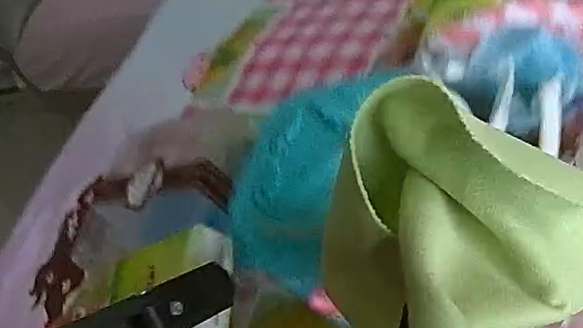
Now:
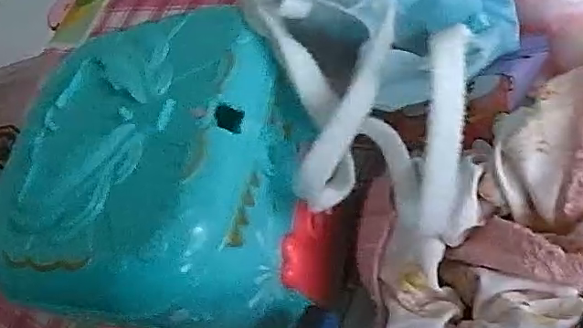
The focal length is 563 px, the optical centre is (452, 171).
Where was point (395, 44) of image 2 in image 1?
[515, 92]
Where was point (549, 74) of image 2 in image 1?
out of view
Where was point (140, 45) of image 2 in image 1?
[343, 96]
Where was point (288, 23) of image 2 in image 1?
[450, 83]
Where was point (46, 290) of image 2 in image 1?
[300, 249]
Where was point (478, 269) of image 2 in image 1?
hidden
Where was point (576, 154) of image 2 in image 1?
out of view
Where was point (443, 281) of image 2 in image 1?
hidden
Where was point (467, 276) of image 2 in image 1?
hidden
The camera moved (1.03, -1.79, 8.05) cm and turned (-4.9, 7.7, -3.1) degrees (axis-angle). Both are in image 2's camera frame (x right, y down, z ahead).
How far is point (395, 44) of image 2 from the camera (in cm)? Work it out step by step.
Same point in image 1: (515, 92)
Lens distortion: small
Without the rotation = (515, 92) rotated by (4.9, -7.7, 3.1) degrees = (445, 44)
Disparity in x = 445 - 395 = 50 px
Pixels from centre = 445 - 452 = -7 px
Depth = (focal length * move right - pixels from centre * move ahead) / disparity = (563 * 1.03 - (-7) * 8.05) / 50 = (579.89 - (-56.35)) / 50 = 636.24 / 50 = 12.7 cm
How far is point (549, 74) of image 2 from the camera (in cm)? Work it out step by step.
Same point in image 1: out of view, so can't triangulate
Depth by eye ~ 18.8 cm
